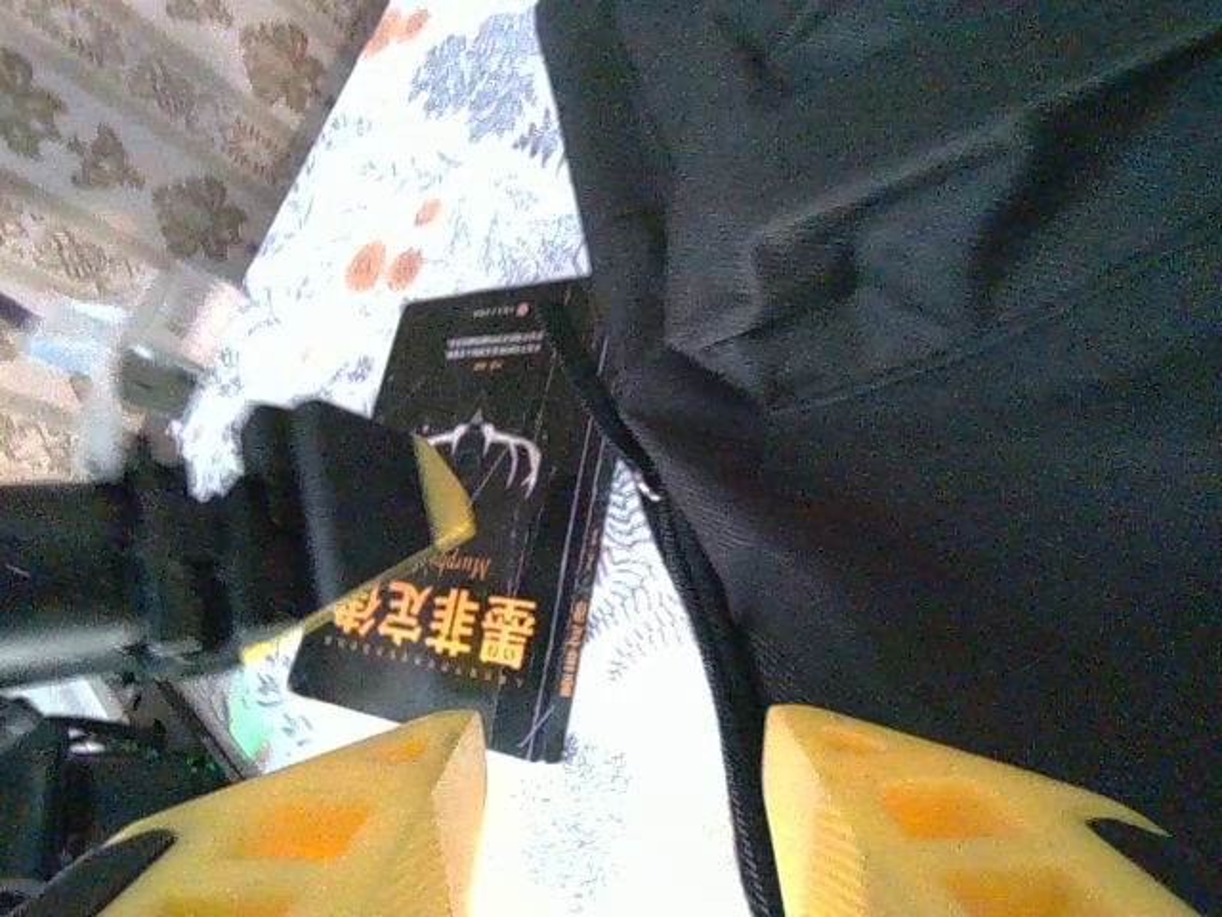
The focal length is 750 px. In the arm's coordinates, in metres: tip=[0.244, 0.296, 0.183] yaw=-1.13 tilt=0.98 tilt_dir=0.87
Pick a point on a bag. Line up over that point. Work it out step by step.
Bag: at (917, 383)
Spot straight below the gripper: (919, 763)
Gap right in the image ~ 0.035 m
Gap up in the image ~ 0.067 m
Image right, in the arm's axes = (cos(yaw), sin(yaw)) = (cos(-1.13), sin(-1.13)) = (0.427, -0.904)
Image up, in the arm's axes = (-sin(yaw), cos(yaw)) = (0.904, 0.427)
Move = gap right * image right + gap up * image up = 0.035 * (0.427, -0.904) + 0.067 * (0.904, 0.427) = (0.076, -0.003) m
Target = tip + move = (0.244, 0.296) + (0.076, -0.003) = (0.320, 0.293) m
Distance to move = sqrt(0.076**2 + (-0.003)**2) = 0.076 m
Lined up before moving (within 0.02 m)? 0.076 >= 0.02, so no
